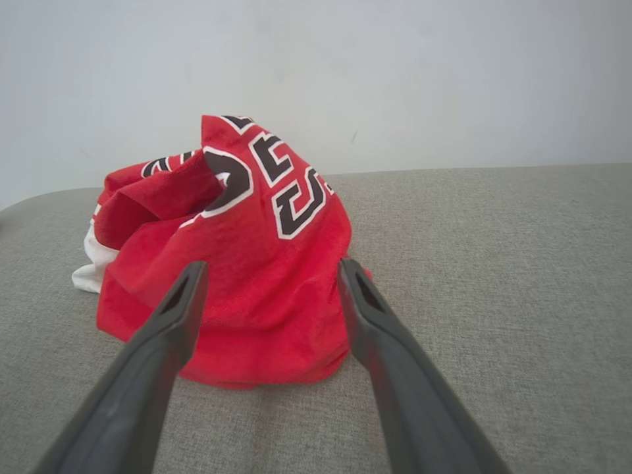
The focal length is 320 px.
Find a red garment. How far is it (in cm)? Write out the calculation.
Location: (239, 263)
Endpoints: (209, 384), (216, 116)
Size in the image = sqrt((216 - 209)^2 + (384 - 116)^2) = 268 px
Physical size ≈ 13.6 cm
Depth = focal length * physical size / size in the image = 320 * 13.6 / 268 = 16.2 cm
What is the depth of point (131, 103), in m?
0.58
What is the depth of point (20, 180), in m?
0.76
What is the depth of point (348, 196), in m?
0.32
